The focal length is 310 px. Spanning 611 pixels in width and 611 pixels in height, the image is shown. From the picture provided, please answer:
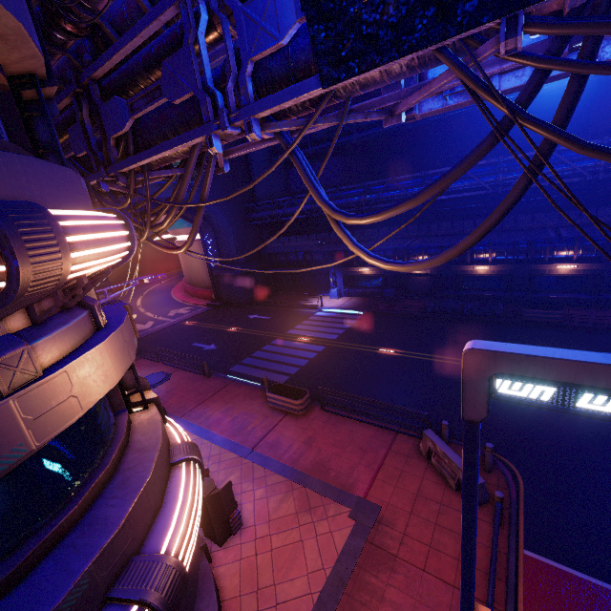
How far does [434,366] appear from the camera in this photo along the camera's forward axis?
17.1 m

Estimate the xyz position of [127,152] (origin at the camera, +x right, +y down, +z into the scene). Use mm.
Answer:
(-4995, -4299, 8570)

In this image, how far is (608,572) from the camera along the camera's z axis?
736 centimetres

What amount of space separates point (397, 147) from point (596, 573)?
3773cm

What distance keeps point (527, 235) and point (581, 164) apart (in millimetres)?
4863

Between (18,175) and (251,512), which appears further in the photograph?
(251,512)

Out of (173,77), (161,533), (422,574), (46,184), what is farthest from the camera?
(422,574)

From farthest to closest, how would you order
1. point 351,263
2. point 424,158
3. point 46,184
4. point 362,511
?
point 424,158 → point 351,263 → point 362,511 → point 46,184

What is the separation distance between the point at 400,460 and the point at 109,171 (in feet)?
43.1

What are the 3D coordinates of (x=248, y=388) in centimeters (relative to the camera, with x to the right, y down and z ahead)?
(-322, 468, 1731)

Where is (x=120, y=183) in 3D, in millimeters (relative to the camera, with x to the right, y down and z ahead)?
(-5097, -3359, 8430)

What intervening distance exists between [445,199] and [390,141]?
15837 mm

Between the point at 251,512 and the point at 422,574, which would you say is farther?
the point at 251,512

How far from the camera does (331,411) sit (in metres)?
14.2

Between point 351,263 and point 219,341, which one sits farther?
point 351,263

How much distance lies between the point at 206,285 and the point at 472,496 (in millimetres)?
38841

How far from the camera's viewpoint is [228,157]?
27.6ft

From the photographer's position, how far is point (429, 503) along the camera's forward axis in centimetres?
940

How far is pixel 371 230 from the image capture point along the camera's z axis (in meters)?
28.2

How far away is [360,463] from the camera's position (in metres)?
11.2

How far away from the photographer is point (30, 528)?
148 inches

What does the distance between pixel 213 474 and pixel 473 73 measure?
13439 mm

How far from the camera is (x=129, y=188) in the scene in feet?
27.7
